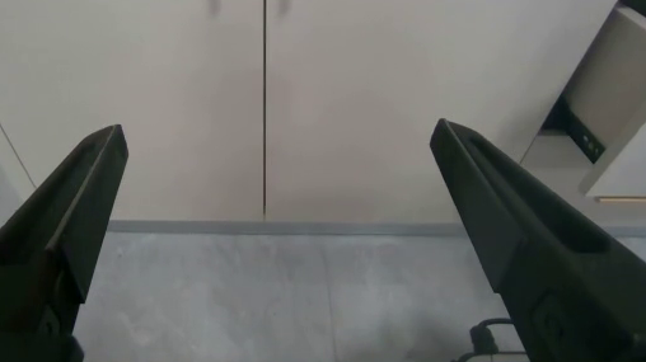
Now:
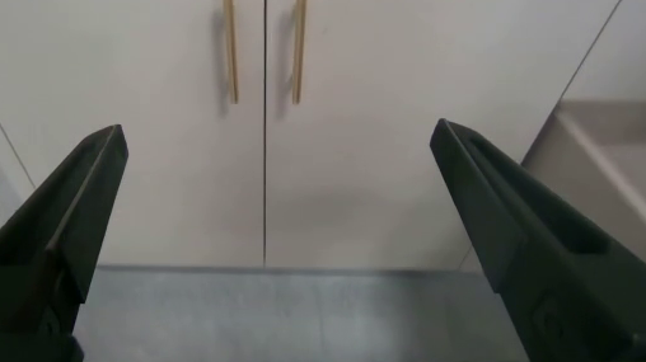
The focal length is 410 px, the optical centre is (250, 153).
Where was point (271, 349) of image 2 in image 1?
[272, 316]
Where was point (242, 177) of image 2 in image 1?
[237, 99]
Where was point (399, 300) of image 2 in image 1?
[418, 263]
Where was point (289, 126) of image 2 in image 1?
[293, 25]
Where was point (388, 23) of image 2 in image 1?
out of view
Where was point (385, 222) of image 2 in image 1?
[405, 162]
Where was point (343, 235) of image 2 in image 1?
[356, 180]
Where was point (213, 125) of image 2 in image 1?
[201, 24]
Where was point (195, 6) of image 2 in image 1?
out of view
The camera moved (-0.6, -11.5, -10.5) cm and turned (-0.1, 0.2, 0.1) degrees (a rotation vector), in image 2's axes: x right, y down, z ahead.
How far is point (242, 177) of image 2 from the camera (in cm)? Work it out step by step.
Match in image 1: (237, 99)
Lens distortion: small
Without the rotation = (237, 99) rotated by (0.1, -0.2, -0.1) degrees = (235, 98)
Parallax in y = 98 - 177 = -79 px
Pixels from centre = 98 - 153 = -55 px
Depth = (focal length × move down - pixels from centre × move ahead) / parallax = (410 × (-11.5) - (-55) × (-10.5)) / (-79) = (-4715 - 577.5) / (-79) = -5292.5 / (-79) = 67.0 cm
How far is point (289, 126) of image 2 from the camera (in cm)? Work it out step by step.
Match in image 1: (293, 25)
Lens distortion: small
Without the rotation = (293, 25) rotated by (0.1, -0.2, -0.1) degrees = (291, 24)
Parallax in y = 24 - 126 = -102 px
Pixels from centre = 24 - 153 = -129 px
Depth = (focal length × move down - pixels from centre × move ahead) / parallax = (410 × (-11.5) - (-129) × (-10.5)) / (-102) = (-4715 - 1354.5) / (-102) = -6069.5 / (-102) = 59.5 cm
